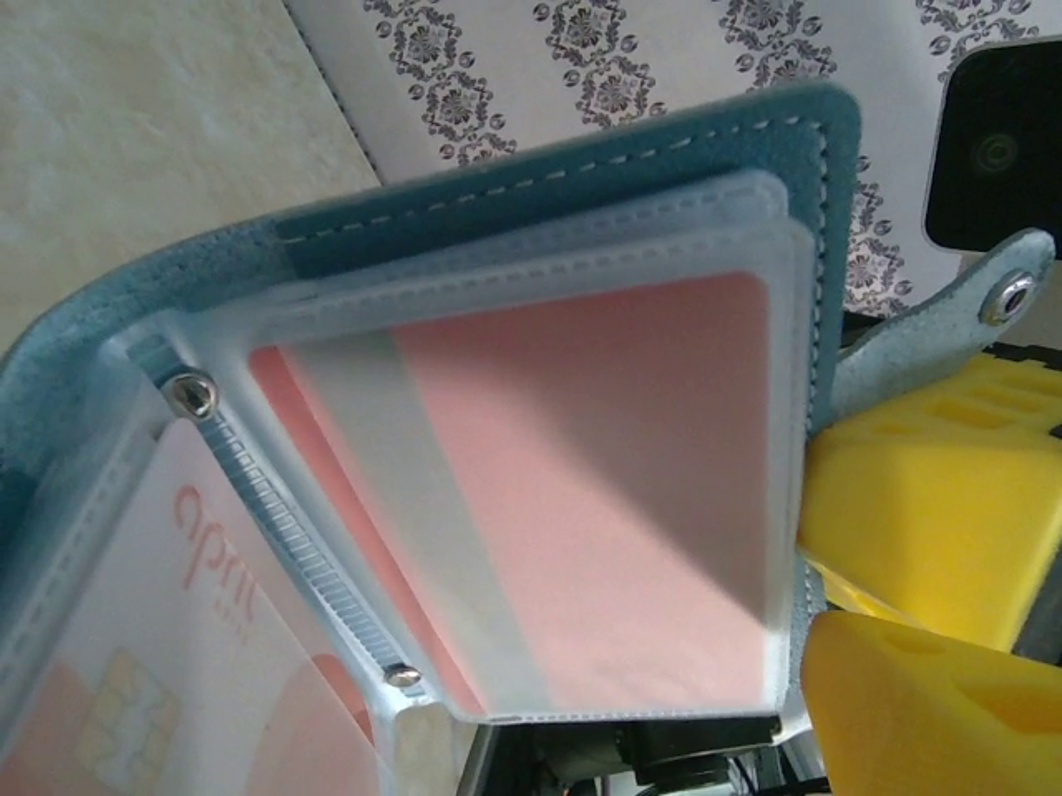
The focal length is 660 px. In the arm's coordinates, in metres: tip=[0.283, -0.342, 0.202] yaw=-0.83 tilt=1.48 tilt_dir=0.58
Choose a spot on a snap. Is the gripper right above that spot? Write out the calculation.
Snap: pixel (1008, 299)
Spot straight below the gripper: (337, 701)
Offset right in the image ≈ 0.007 m
Offset up in the image ≈ 0.037 m
Image right, in the arm's axes = (cos(yaw), sin(yaw)) = (cos(-0.83), sin(-0.83)) = (0.675, -0.738)
Image up, in the arm's axes = (-sin(yaw), cos(yaw)) = (0.738, 0.675)
Move = offset right × image right + offset up × image up = 0.007 × (0.675, -0.738) + 0.037 × (0.738, 0.675) = (0.032, 0.020) m
Goal = tip + move = (0.283, -0.342) + (0.032, 0.020) = (0.315, -0.322) m
Distance to move = √(0.032² + 0.020²) = 0.038 m
Lined up (within 0.02 m)? 0.038 ≥ 0.02, so no
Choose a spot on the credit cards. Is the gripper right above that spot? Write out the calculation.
Credit cards: pixel (548, 549)
Spot straight below the gripper: (337, 701)
Offset right in the image ≈ -0.009 m, after correcting for the viewing angle (in raw pixels, the point is right of the landing spot)
Offset up in the image ≈ 0.007 m
Image right, in the arm's axes = (cos(yaw), sin(yaw)) = (cos(-0.83), sin(-0.83)) = (0.675, -0.738)
Image up, in the arm's axes = (-sin(yaw), cos(yaw)) = (0.738, 0.675)
Move = offset right × image right + offset up × image up = -0.009 × (0.675, -0.738) + 0.007 × (0.738, 0.675) = (-0.001, 0.011) m
Goal = tip + move = (0.283, -0.342) + (-0.001, 0.011) = (0.282, -0.331) m
Distance to move = √((-0.001)² + 0.011²) = 0.011 m
Lined up (within 0.02 m)? 0.011 < 0.02, so yes
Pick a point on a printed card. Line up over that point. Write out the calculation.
Printed card: pixel (185, 665)
Spot straight below the gripper: (337, 701)
Offset right in the image ≈ -0.031 m
Offset up in the image ≈ -0.011 m, after correcting for the viewing angle (in raw pixels, the point is above the landing spot)
Image right, in the arm's axes = (cos(yaw), sin(yaw)) = (cos(-0.83), sin(-0.83)) = (0.675, -0.738)
Image up, in the arm's axes = (-sin(yaw), cos(yaw)) = (0.738, 0.675)
Move = offset right × image right + offset up × image up = -0.031 × (0.675, -0.738) + (-0.011) × (0.738, 0.675) = (-0.029, 0.015) m
Goal = tip + move = (0.283, -0.342) + (-0.029, 0.015) = (0.254, -0.327) m
Distance to move = √((-0.029)² + 0.015²) = 0.033 m
Lined up to begin with (within 0.02 m)? 0.033 ≥ 0.02, so no
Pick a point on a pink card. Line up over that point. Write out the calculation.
Pink card: pixel (647, 481)
Spot straight below the gripper: (337, 701)
Offset right in the image ≈ -0.014 m, after correcting for the viewing angle (in raw pixels, the point is right of the landing spot)
Offset up in the image ≈ 0.006 m
Image right, in the arm's axes = (cos(yaw), sin(yaw)) = (cos(-0.83), sin(-0.83)) = (0.675, -0.738)
Image up, in the arm's axes = (-sin(yaw), cos(yaw)) = (0.738, 0.675)
Move = offset right × image right + offset up × image up = -0.014 × (0.675, -0.738) + 0.006 × (0.738, 0.675) = (-0.005, 0.014) m
Goal = tip + move = (0.283, -0.342) + (-0.005, 0.014) = (0.278, -0.328) m
Distance to move = √((-0.005)² + 0.014²) = 0.015 m
Lined up to begin with (within 0.02 m)? 0.015 < 0.02, so yes
